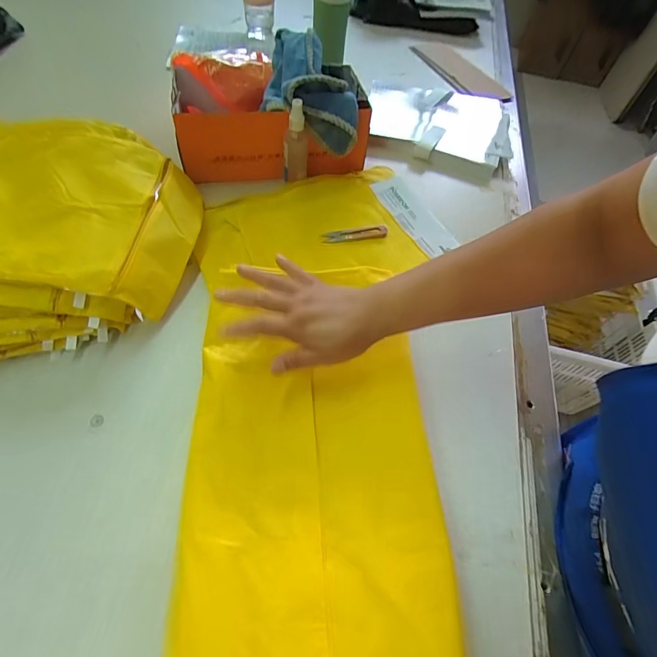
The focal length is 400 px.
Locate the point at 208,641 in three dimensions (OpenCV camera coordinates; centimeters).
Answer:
(-8.7, 22.6, 28.6)

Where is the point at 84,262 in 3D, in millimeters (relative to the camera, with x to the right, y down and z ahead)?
(-281, -77, 458)

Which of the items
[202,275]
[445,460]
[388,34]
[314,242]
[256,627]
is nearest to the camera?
[256,627]

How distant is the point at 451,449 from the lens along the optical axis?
45.4 centimetres

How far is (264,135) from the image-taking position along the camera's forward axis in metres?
0.60

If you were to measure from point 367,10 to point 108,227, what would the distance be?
1.12 meters

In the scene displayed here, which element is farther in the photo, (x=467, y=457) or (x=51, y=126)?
(x=51, y=126)

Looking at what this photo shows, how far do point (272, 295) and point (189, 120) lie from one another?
347mm

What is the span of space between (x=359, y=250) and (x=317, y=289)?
21.7cm

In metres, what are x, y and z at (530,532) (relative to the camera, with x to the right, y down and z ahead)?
(0.205, 0.208, 0.403)

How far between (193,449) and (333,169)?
523mm

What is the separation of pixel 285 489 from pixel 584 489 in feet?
0.91

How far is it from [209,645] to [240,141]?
0.62 metres

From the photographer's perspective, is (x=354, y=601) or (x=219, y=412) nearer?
(x=354, y=601)

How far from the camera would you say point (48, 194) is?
51.3cm

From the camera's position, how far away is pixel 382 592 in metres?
0.30

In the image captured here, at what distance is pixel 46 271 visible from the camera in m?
0.44

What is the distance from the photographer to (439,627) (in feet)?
0.96

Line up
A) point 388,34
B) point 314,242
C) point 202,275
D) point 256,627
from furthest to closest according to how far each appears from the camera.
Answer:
point 388,34
point 314,242
point 202,275
point 256,627

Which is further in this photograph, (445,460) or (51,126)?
(51,126)

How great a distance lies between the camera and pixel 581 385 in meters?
1.30

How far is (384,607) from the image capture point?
0.976ft

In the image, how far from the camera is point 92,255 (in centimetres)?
46.4
